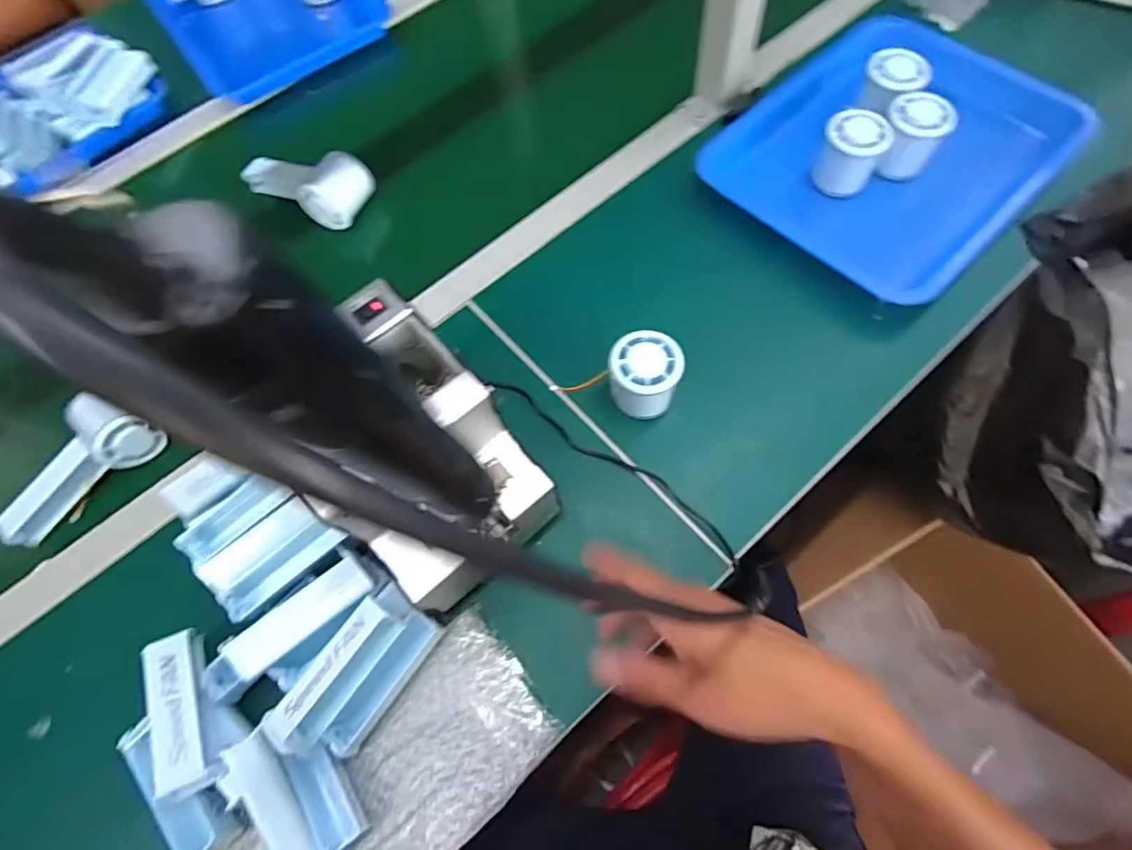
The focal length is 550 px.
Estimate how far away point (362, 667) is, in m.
0.363
